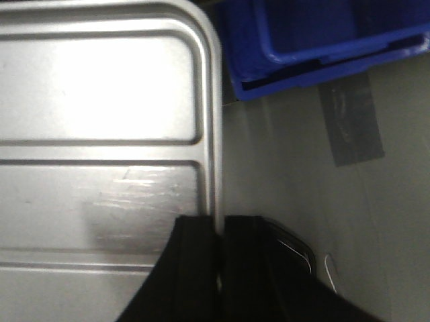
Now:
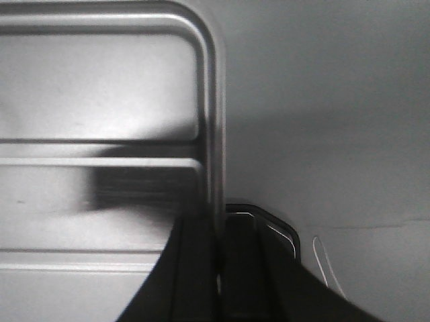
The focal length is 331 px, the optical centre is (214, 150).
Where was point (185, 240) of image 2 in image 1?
[185, 238]
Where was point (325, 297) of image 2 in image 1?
on the gripper
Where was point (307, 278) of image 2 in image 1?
on the gripper
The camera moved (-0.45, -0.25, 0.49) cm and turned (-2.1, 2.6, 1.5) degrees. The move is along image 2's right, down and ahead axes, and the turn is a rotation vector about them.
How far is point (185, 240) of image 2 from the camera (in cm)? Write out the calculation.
Match in image 1: (185, 238)
Lens distortion: small
Corrected for the turn = (185, 238) rotated by (2.1, -2.6, -1.5) degrees = (172, 226)
Parallax in y = 226 - 240 = -14 px
Pixels from centre = 226 - 150 = 76 px
Depth = (focal length * move down - pixels from centre * move ahead) / parallax = (331 * (-0.25) - 76 * 0.49) / (-14) = (-82.75 - 37.24) / (-14) = -119.99 / (-14) = 8.6 cm
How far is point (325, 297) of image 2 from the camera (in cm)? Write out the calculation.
Match in image 1: it moves with the camera, so can't triangulate
Estimated depth ≈ 6.9 cm
